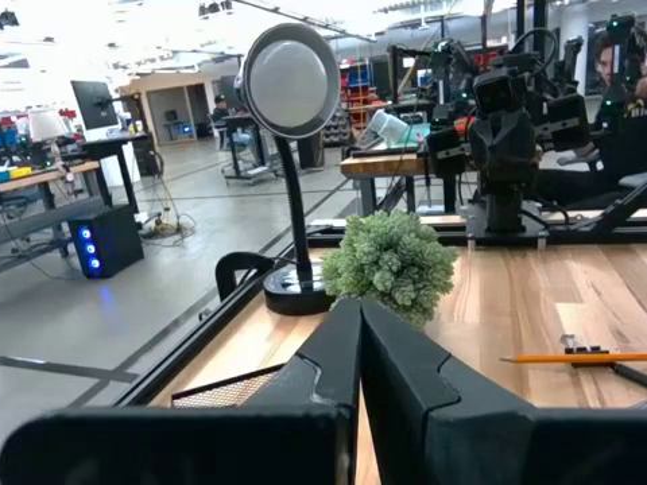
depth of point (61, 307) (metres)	2.87
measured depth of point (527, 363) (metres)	0.42
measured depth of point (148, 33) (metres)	4.73
